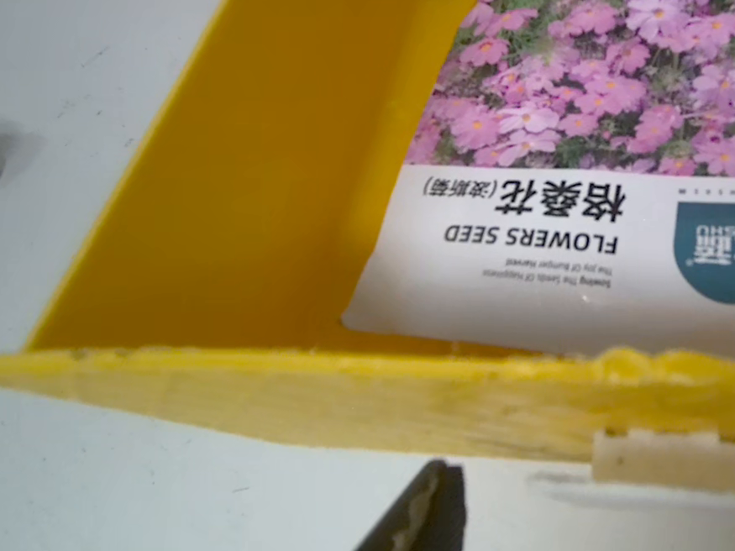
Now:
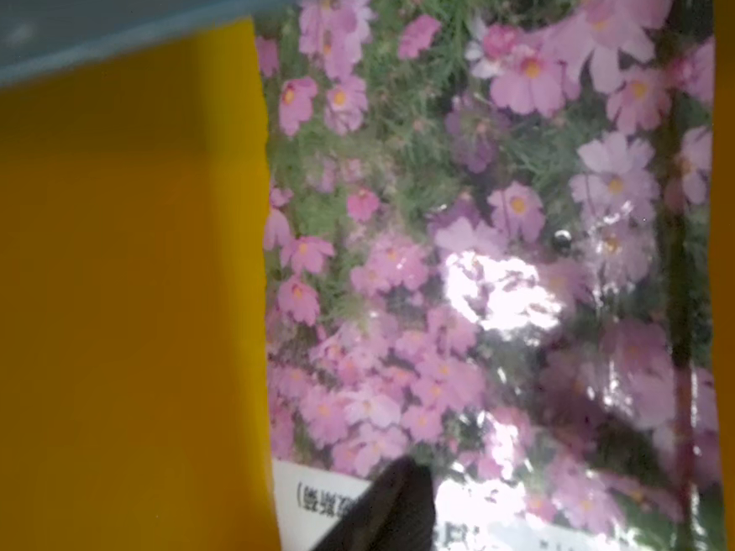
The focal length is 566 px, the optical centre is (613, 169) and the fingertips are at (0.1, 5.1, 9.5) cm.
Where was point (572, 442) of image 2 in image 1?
[715, 119]
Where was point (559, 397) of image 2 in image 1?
[709, 93]
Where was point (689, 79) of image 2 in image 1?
out of view
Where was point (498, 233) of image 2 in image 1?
[678, 1]
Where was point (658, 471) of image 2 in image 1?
out of view
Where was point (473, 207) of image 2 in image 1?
out of view
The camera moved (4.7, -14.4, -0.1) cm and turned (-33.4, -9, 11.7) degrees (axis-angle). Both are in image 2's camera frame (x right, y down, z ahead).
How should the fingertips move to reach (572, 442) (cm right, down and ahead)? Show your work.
In image 1: (715, 119)
Lens distortion: small
Without the rotation = (715, 119) rotated by (33.4, 9, -11.7) degrees = (799, -334)
Shift in y = -334 - 442 = -776 px
Pixels from centre = -334 - 169 = -503 px
Depth = (focal length * move down - pixels from centre * move ahead) / shift = (566 * (-14.4) - (-503) * (-0.1)) / (-776) = (-8150.4 - 50.3) / (-776) = -8200.7 / (-776) = 10.6 cm
Right of the camera ≈ -0.8 cm
Down from the camera ≈ 4.8 cm
From the fingertips = (right, down, depth) - fingertips = (-0.8, 4.8, 10.6) - (0.1, 5.1, 9.5) = (-0.9, -0.3, 1.1) cm
Would closing now pinch that exact spot? maybe
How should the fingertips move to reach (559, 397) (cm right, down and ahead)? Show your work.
In image 1: (709, 93)
Lens distortion: small
Without the rotation = (709, 93) rotated by (33.4, 9, -11.7) degrees = (788, -378)
Shift in y = -378 - 397 = -775 px
Pixels from centre = -378 - 169 = -547 px
Depth = (focal length * move down - pixels from centre * move ahead) / shift = (566 * (-14.4) - (-547) * (-0.1)) / (-775) = (-8150.4 - 54.7) / (-775) = -8205.1 / (-775) = 10.6 cm
Right of the camera ≈ -1.0 cm
Down from the camera ≈ 4.0 cm
From the fingertips = (right, down, depth) - fingertips = (-1.0, 4.0, 10.6) - (0.1, 5.1, 9.5) = (-1.1, -1.1, 1.1) cm
Would closing now pinch that exact spot? maybe
